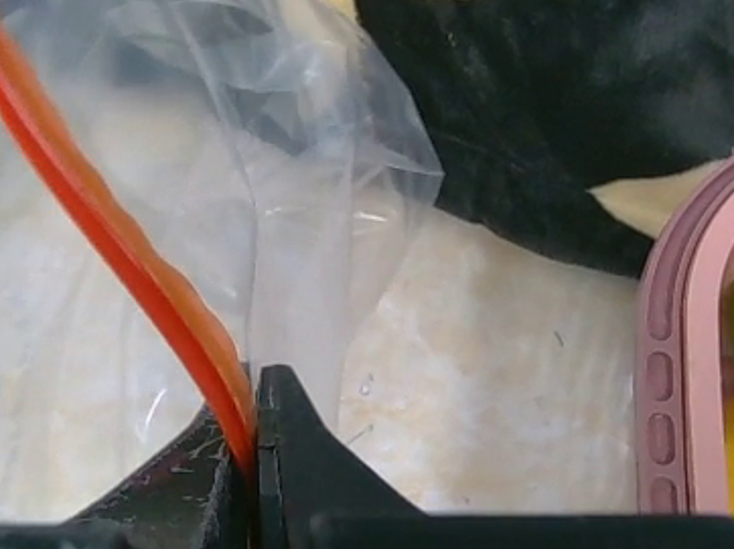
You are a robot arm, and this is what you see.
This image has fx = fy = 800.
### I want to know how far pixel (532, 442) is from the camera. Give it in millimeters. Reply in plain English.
The z-distance from the camera to pixel (532, 442) is 362 millimetres.

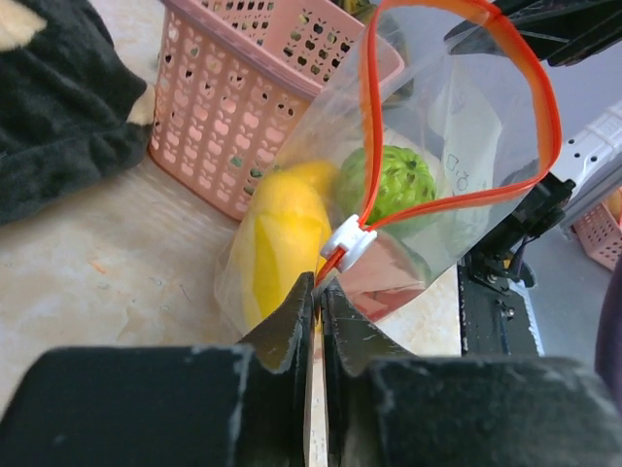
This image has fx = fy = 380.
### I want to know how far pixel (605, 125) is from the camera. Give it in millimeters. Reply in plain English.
The z-distance from the camera to pixel (605, 125) is 480 millimetres.

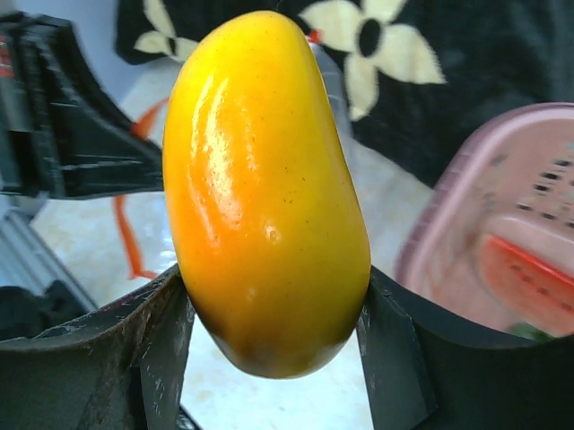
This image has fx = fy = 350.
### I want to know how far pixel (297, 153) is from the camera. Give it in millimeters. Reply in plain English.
The z-distance from the camera to pixel (297, 153) is 94 millimetres.

